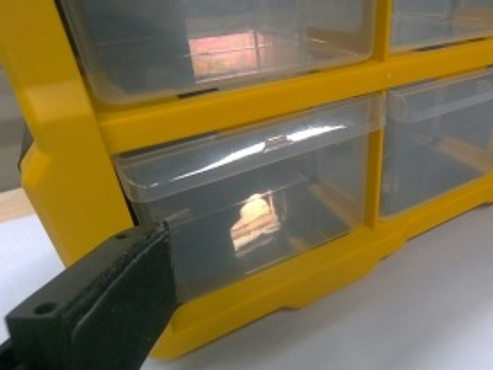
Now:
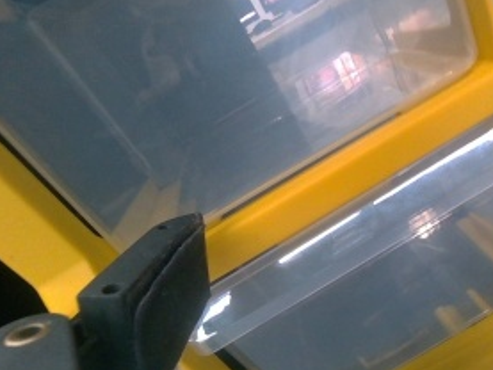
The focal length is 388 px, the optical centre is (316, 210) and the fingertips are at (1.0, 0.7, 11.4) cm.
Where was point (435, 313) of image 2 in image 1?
[288, 241]
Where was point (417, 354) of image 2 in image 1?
[271, 264]
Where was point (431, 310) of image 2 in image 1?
[286, 239]
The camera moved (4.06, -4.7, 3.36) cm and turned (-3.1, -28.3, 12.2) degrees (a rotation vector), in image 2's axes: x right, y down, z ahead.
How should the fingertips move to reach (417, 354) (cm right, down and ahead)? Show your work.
Same point in image 1: (271, 264)
Lens distortion: small
With the camera's turn undone = (271, 264) rotated by (3.1, 28.3, -12.2) degrees = (480, 233)
Parallax in y = 233 - 354 = -121 px
Pixels from centre = 233 - 210 = 23 px
Depth = (focal length * move down - pixels from centre * move ahead) / parallax = (388 * (-4.7) - 23 * 3.36) / (-121) = (-1823.6 - 77.28) / (-121) = -1900.88 / (-121) = 15.7 cm
Right of the camera = (x - centre x) * depth / focal length = (417 - 316) * 15.7 / 388 = 4.1 cm
Down from the camera = (y - centre y) * depth / focal length = (354 - 210) * 15.7 / 388 = 5.8 cm
From the fingertips = (right, down, depth) - fingertips = (4.1, 5.8, 15.7) - (1.0, 0.7, 11.4) = (3.1, 5.1, 4.3) cm
Between the fingers? no
